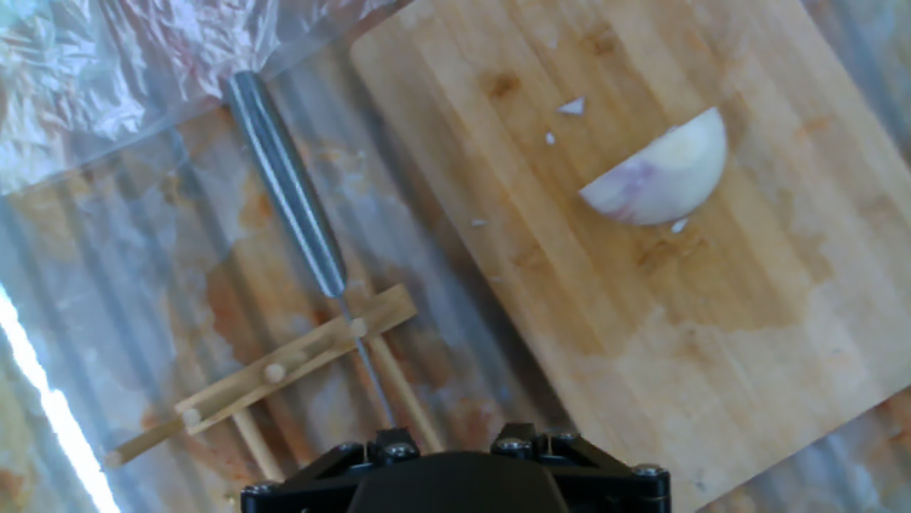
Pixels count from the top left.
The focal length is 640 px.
Guess the length of the onion @ [656, 187].
A. 11.2 cm
B. 7.3 cm
Answer: B
how far the onion @ [656, 187] from the wooden cutting board @ [716, 334]
A. 14.9 cm
B. 23.0 cm
C. 9.7 cm
Answer: C
